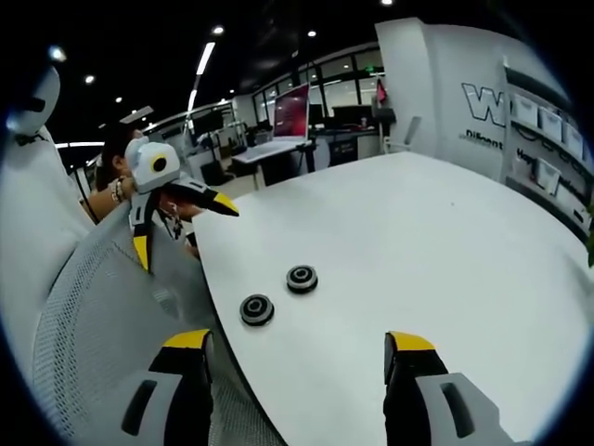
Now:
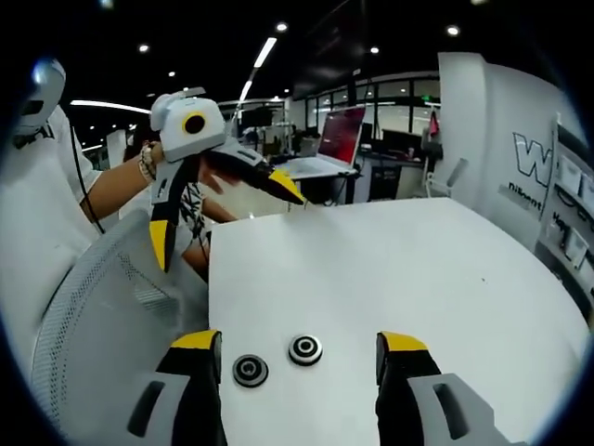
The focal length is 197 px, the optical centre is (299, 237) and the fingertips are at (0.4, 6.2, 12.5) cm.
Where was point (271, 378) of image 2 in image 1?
[276, 313]
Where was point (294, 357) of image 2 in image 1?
[292, 285]
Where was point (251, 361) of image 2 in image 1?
[256, 299]
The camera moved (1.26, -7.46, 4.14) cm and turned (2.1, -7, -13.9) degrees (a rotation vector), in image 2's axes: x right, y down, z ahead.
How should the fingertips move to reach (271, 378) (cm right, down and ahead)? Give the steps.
Same point in image 1: (276, 313)
Lens distortion: too large to triangulate
Depth ~ 19.7 cm
Right of the camera ~ -3.5 cm
Down from the camera ~ 17.6 cm
Offset = (right, down, depth) - fingertips = (-3.5, 17.6, 19.7) - (0.4, 6.2, 12.5) = (-3.9, 11.4, 7.2) cm
If I closed now, would that point be between the fingertips? no
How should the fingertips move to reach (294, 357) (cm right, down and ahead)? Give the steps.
Same point in image 1: (292, 285)
Lens distortion: too large to triangulate
Depth ~ 21.2 cm
Right of the camera ~ -0.6 cm
Down from the camera ~ 14.9 cm
Offset = (right, down, depth) - fingertips = (-0.6, 14.9, 21.2) - (0.4, 6.2, 12.5) = (-1.0, 8.7, 8.7) cm
If I closed now, would that point be between the fingertips? no
